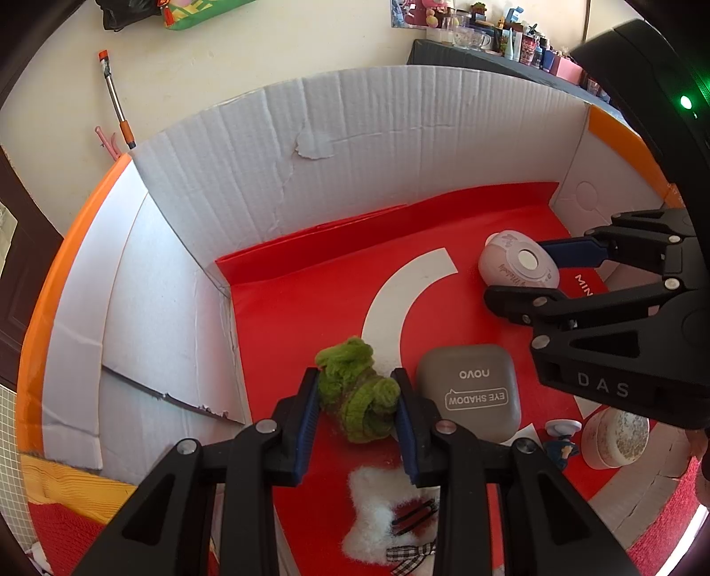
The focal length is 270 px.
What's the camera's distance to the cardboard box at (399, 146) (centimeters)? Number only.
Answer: 11.9
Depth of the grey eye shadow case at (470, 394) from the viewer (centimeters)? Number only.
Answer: 10.5
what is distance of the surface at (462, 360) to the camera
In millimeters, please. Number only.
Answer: 113
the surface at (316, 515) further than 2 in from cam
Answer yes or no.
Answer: Yes
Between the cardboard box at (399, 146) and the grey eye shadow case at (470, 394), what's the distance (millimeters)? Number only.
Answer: 123
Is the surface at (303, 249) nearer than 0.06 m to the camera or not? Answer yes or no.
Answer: No
